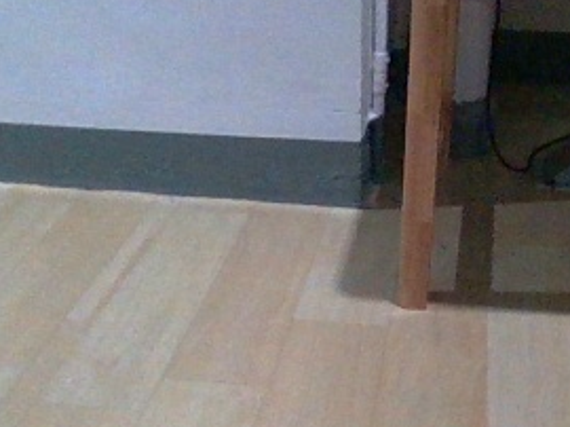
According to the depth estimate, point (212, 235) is 1257 mm from the camera.
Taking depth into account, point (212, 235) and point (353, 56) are 329 mm apart.
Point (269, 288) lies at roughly 1127 mm from the camera.
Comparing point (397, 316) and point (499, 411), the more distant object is point (397, 316).
